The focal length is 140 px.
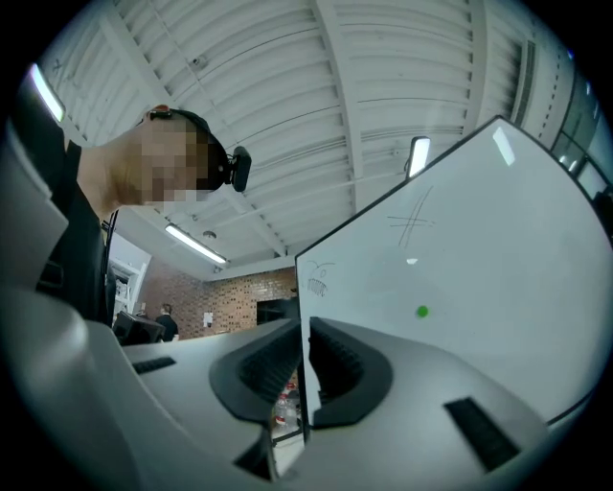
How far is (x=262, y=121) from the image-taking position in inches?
41.43

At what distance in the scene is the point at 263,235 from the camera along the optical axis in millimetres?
2161

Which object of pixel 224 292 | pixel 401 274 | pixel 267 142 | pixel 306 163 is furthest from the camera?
pixel 224 292

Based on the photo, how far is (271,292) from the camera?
2.440m

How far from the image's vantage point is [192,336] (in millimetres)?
2428

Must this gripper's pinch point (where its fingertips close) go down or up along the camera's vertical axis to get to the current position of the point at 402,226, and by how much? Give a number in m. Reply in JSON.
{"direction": "up", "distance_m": 0.108}

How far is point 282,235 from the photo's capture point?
97.65 inches

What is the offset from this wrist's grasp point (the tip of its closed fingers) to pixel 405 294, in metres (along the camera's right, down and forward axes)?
(0.299, 0.099, 0.259)

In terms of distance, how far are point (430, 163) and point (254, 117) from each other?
1383 mm

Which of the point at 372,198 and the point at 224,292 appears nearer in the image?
the point at 372,198

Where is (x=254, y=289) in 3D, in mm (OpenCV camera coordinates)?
(-978, 855, 2559)

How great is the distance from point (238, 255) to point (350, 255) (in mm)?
2828

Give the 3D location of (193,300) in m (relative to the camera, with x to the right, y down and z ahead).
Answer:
(-2.713, 1.379, 2.847)

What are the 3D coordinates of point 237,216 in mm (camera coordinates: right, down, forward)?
(-951, -372, 1856)

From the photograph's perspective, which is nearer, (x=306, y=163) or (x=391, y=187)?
(x=306, y=163)

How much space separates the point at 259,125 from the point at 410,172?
1524 millimetres

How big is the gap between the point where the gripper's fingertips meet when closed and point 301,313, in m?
0.637

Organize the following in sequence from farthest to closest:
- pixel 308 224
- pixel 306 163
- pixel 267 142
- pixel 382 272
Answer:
pixel 308 224 → pixel 306 163 → pixel 267 142 → pixel 382 272

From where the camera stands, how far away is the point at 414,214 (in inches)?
16.05

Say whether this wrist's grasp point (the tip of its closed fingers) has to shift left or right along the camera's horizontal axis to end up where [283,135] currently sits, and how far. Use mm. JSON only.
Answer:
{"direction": "left", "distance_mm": 209}

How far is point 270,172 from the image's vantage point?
1504mm

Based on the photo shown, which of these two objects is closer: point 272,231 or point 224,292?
point 272,231

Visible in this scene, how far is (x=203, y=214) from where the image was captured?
185.0cm

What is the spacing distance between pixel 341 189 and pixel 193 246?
2.304 m

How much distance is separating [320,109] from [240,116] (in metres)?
0.711

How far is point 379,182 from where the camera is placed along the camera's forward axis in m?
1.659

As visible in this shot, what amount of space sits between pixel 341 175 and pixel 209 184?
5.445 ft
